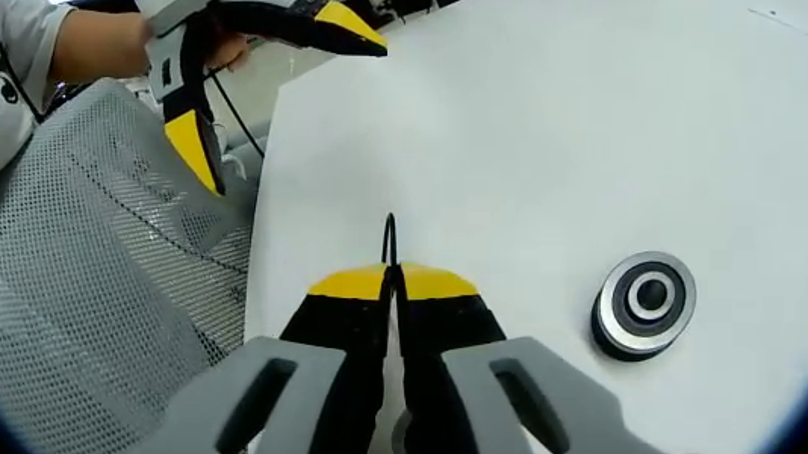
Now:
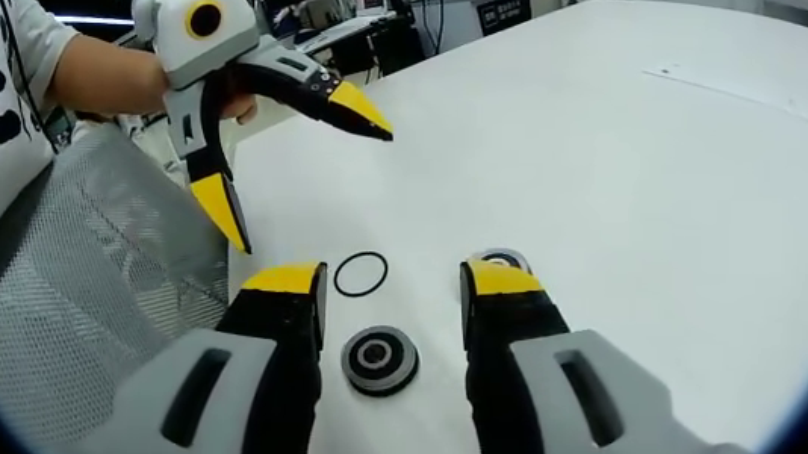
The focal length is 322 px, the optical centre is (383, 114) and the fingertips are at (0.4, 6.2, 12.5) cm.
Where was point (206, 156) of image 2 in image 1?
[182, 96]
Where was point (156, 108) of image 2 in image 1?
[144, 62]
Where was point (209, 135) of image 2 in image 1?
[188, 75]
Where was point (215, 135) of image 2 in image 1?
[196, 75]
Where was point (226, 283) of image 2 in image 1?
[246, 252]
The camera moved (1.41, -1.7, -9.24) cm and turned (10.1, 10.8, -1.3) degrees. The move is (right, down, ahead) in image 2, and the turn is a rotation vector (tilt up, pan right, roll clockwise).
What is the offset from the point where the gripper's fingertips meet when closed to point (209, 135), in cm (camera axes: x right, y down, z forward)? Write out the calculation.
Same point in image 1: (188, 75)
Lens distortion: large, but it mostly cancels out here
Corrected for the turn = (188, 75) rotated by (-10.1, -10.8, 1.3) degrees = (96, 125)
Parallax in x = 96 - 209 = -113 px
Pixels from centre = 96 - 383 = -287 px
Depth = (focal length × move right - pixels from centre × move ahead) / parallax = (322 × 1.41 - (-287) × (-9.24)) / (-113) = (454.02 - 2651.88) / (-113) = -2197.86 / (-113) = 19.5 cm
Right of the camera ≈ -11.8 cm
Down from the camera ≈ 1.4 cm
From the fingertips = (right, down, depth) - fingertips = (-11.8, 1.4, 19.5) - (0.4, 6.2, 12.5) = (-12.2, -4.8, 7.0) cm
Would the fingertips close on that exact spot? no
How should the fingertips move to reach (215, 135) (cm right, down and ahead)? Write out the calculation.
Same point in image 1: (196, 75)
Lens distortion: large, but it mostly cancels out here
Corrected for the turn = (196, 75) rotated by (-10.1, -10.8, 1.3) degrees = (106, 125)
Parallax in x = 106 - 215 = -109 px
Pixels from centre = 106 - 383 = -277 px
Depth = (focal length × move right - pixels from centre × move ahead) / parallax = (322 × 1.41 - (-277) × (-9.24)) / (-109) = (454.02 - 2559.48) / (-109) = -2105.46 / (-109) = 19.3 cm
Right of the camera ≈ -11.2 cm
Down from the camera ≈ 1.4 cm
From the fingertips = (right, down, depth) - fingertips = (-11.2, 1.4, 19.3) - (0.4, 6.2, 12.5) = (-11.6, -4.8, 6.8) cm
Would the fingertips close on that exact spot? no
